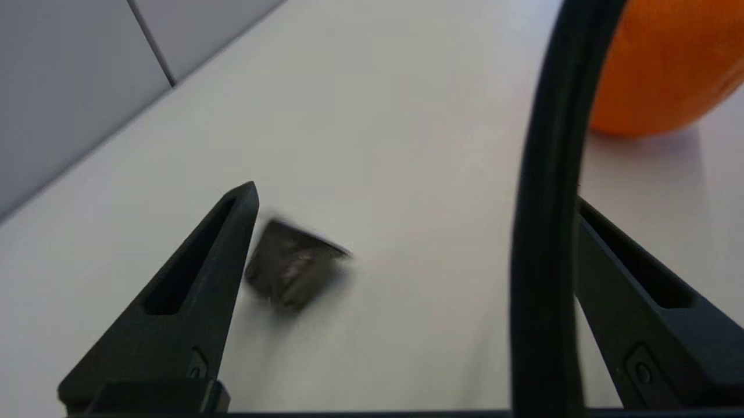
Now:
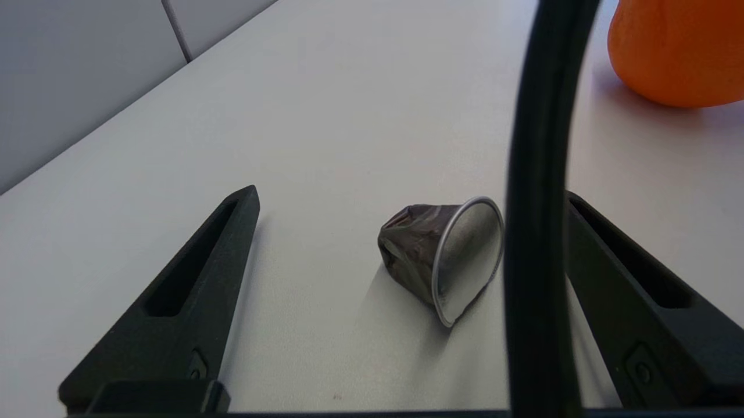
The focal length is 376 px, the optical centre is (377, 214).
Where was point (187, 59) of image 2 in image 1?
[171, 83]
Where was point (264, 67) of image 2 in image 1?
[240, 93]
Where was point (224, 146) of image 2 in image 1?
[199, 173]
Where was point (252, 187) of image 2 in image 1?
on the gripper
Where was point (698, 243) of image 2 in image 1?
hidden
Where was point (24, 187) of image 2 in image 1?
[22, 211]
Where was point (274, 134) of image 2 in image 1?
[244, 161]
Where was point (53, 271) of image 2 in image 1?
[44, 290]
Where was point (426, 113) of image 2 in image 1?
[383, 140]
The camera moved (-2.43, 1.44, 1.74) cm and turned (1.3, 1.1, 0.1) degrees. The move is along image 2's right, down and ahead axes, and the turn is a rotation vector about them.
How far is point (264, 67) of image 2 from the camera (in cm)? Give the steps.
Match in image 1: (240, 93)
Lens distortion: small
Corrected for the turn = (240, 93) rotated by (-1.3, -1.1, -0.1) degrees = (233, 102)
Shift in y = 102 - 67 = 35 px
Pixels from centre = 102 - 214 = -112 px
Depth = (focal length · move down - pixels from centre · move ahead) / shift = (376 · 1.44 - (-112) · 1.74) / 35 = (541.44 - (-194.88)) / 35 = 736.32 / 35 = 21.0 cm
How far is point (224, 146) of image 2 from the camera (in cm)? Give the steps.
Match in image 1: (199, 173)
Lens distortion: small
Corrected for the turn = (199, 173) rotated by (-1.3, -1.1, -0.1) degrees = (190, 182)
Shift in y = 182 - 146 = 36 px
Pixels from centre = 182 - 214 = -32 px
Depth = (focal length · move down - pixels from centre · move ahead) / shift = (376 · 1.44 - (-32) · 1.74) / 36 = (541.44 - (-55.68)) / 36 = 597.12 / 36 = 16.6 cm
